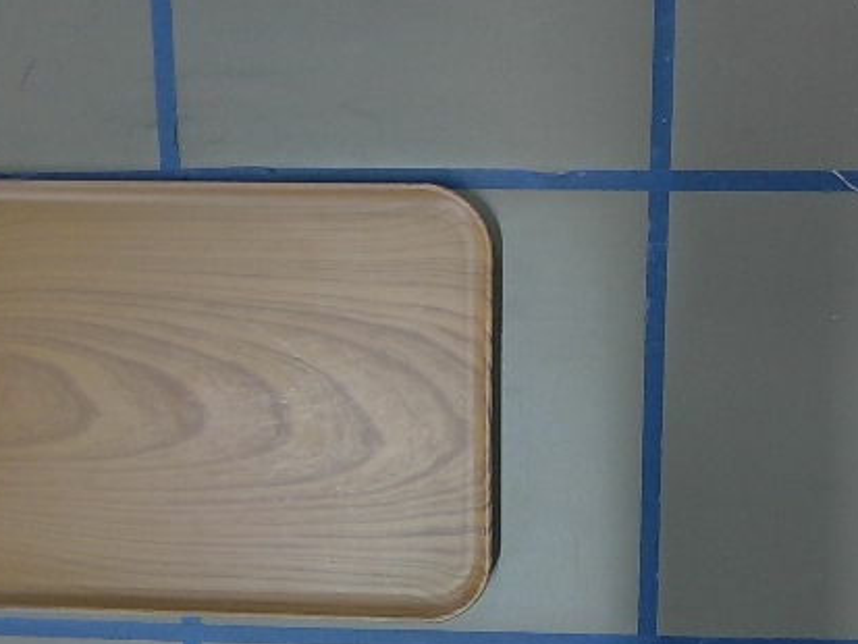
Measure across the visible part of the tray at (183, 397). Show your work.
Real span: about 22.4 cm
Edge pixels: (184, 611), (189, 183)
Span in pixels = sqrt((189 - 184)^2 + (611 - 183)^2) = 428 px
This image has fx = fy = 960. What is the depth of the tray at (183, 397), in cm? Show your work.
Distance from the camera = focal length * real span / span in pixels = 960 * 22.4 / 428 = 50.2 cm
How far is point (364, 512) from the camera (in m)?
0.499
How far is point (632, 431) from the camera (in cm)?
48.9
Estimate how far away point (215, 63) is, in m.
0.471
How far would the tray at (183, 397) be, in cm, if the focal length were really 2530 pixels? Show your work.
Distance from the camera = focal length * real span / span in pixels = 2530 * 22.4 / 428 = 132.4 cm
